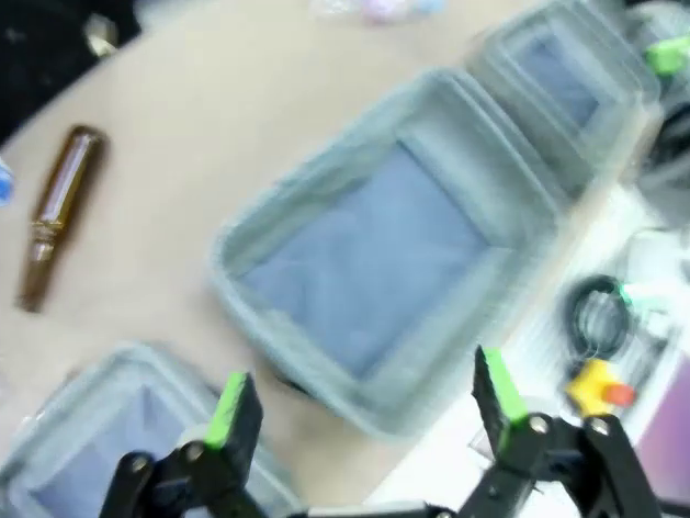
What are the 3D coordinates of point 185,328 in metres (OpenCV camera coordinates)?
(-0.152, 0.066, 0.356)

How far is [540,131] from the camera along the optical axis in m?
0.412

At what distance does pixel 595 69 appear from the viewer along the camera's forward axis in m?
0.517

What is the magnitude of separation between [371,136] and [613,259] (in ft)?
1.924

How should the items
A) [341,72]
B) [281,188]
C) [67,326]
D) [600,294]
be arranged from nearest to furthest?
[281,188] → [67,326] → [341,72] → [600,294]

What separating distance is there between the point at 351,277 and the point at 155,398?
0.226 meters

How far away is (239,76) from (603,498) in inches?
18.89

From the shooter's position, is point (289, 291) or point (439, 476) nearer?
point (289, 291)

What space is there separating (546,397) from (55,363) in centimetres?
68.0

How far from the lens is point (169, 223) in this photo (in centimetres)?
37.3

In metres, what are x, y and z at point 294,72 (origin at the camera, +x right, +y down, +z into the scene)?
(-0.059, -0.219, 0.432)

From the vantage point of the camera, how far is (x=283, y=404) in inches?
14.18

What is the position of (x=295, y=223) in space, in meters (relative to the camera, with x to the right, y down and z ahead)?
(-0.045, -0.033, 0.361)

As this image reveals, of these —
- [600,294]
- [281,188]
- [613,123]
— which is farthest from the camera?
[600,294]

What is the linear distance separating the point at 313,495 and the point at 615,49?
2.459 ft

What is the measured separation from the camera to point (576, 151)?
39.2cm

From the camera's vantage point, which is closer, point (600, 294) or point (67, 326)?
point (67, 326)

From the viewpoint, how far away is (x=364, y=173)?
0.386 meters

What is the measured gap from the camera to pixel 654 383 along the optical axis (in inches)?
21.93

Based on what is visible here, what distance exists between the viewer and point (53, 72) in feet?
1.309

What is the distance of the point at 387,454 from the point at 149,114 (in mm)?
450

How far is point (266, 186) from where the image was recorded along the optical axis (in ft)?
1.308
